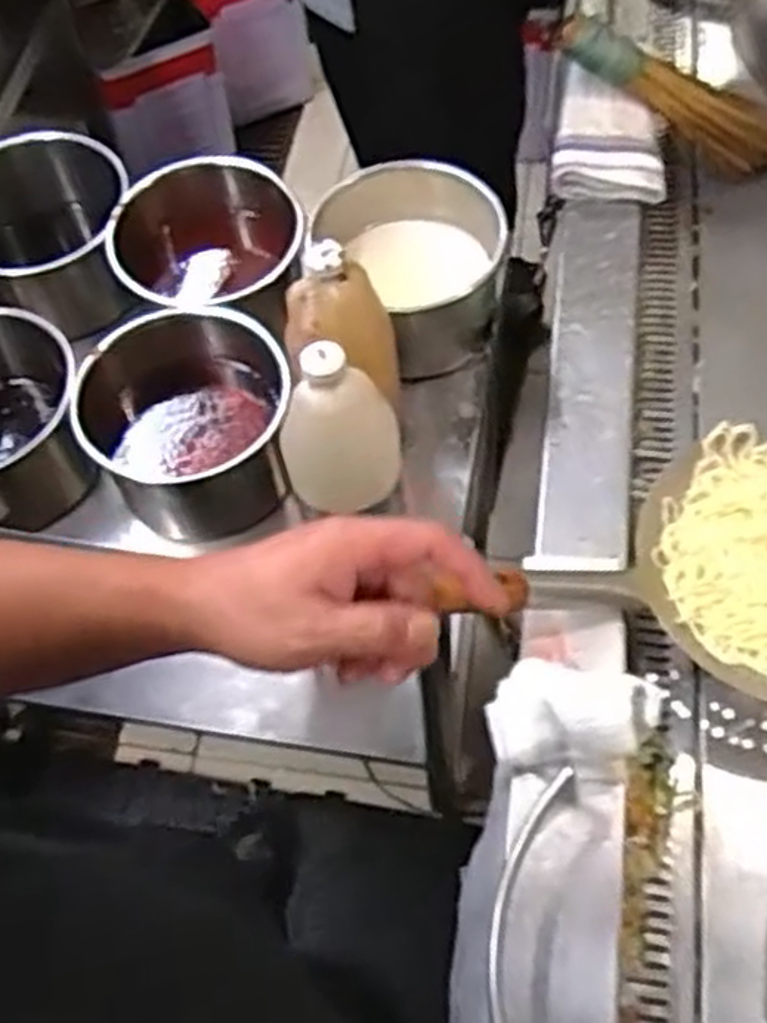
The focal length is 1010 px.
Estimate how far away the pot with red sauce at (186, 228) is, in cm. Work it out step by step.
Opposite edges: (111, 217), (298, 267)
Actual size ≈ 18.5 cm
Size in the image = √((298 - 111)² + (267 - 217)²) = 194 px
Depth = focal length × actual size / size in the image = 1010 × 18.5 / 194 = 96.3 cm
